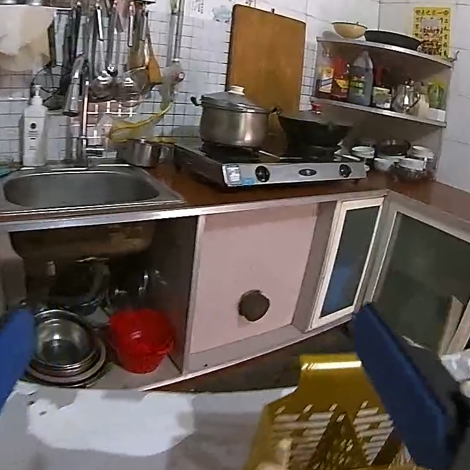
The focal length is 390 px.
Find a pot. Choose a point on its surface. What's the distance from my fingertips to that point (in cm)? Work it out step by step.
Where the fingertips would meet: at (190, 301), depth ≈ 13.1 cm
Pot: at (231, 119), depth ≈ 126.9 cm
Forward = object depth − fingertip depth = 126.9 − 13.1 = 113.8 cm
Right of the fingertips ≈ 13.3 cm
Down from the fingertips ≈ -29.4 cm
Distance = √(forward² + right² + down²) = √(113.8² + 13.3² + (-29.4)²) = 118.3 cm
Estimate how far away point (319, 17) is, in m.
1.783
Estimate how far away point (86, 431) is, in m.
0.342
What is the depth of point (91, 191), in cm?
112.4
